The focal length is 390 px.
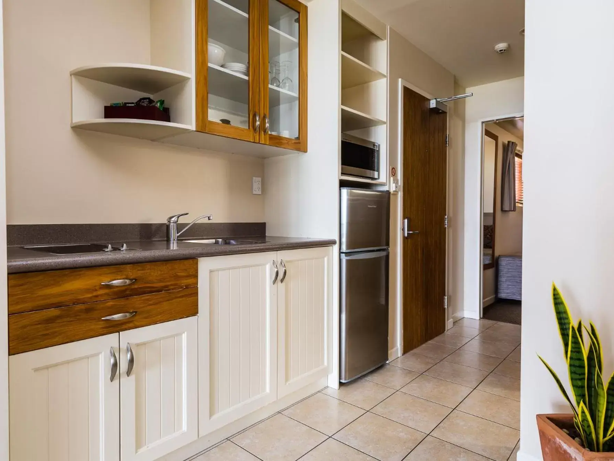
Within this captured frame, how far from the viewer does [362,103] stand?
9.44ft

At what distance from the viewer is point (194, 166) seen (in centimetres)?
227

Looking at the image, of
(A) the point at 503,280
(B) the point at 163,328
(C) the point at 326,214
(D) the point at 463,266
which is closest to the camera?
(B) the point at 163,328

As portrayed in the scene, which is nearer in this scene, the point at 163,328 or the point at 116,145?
the point at 163,328

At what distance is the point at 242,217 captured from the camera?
2539 millimetres

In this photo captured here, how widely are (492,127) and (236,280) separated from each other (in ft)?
14.0

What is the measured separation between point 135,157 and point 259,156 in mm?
842

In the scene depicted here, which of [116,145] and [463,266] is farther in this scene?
[463,266]

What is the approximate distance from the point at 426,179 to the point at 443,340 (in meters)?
1.37

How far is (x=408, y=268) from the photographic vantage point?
301 centimetres

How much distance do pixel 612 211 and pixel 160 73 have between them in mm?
1908

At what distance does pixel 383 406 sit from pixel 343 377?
31 cm

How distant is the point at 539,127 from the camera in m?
1.54

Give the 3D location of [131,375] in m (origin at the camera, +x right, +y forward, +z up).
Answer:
(-0.63, 1.37, -0.52)

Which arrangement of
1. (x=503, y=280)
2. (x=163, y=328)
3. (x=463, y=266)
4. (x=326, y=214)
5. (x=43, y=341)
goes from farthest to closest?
(x=503, y=280), (x=463, y=266), (x=326, y=214), (x=163, y=328), (x=43, y=341)

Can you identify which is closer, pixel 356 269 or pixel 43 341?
pixel 43 341

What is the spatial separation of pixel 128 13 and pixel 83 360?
1742 millimetres

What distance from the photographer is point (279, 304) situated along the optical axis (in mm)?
1981

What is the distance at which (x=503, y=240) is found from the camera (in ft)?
17.1

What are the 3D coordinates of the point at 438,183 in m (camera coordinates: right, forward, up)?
(1.16, 3.46, 0.42)

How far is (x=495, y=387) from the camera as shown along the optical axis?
2381 mm

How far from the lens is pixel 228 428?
5.91 ft

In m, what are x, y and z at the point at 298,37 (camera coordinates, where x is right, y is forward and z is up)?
(-0.06, 2.38, 1.18)
